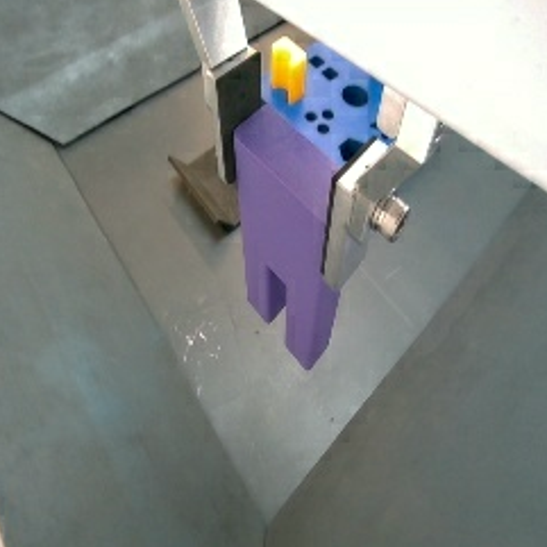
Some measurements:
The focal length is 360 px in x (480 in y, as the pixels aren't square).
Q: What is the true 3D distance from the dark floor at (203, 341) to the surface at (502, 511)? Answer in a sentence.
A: The vector from the dark floor at (203, 341) to the surface at (502, 511) has a length of 0.316 m.
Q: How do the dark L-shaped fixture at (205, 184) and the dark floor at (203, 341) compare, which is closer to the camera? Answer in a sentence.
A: In this photo, of the dark L-shaped fixture at (205, 184) and the dark floor at (203, 341), the one closer to the camera is the dark floor.
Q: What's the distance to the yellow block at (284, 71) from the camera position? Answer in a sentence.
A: Seen from the camera, the yellow block at (284, 71) lies at a depth of 0.545 m.
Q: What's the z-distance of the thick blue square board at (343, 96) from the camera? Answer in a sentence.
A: Seen from the camera, the thick blue square board at (343, 96) lies at a depth of 0.580 m.
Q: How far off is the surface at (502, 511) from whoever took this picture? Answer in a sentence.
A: From where the picture was taken, the surface at (502, 511) is about 0.237 m away.
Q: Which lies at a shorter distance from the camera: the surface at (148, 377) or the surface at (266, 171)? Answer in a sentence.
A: The nearer to the camera, of the surface at (148, 377) and the surface at (266, 171), is the surface at (266, 171).
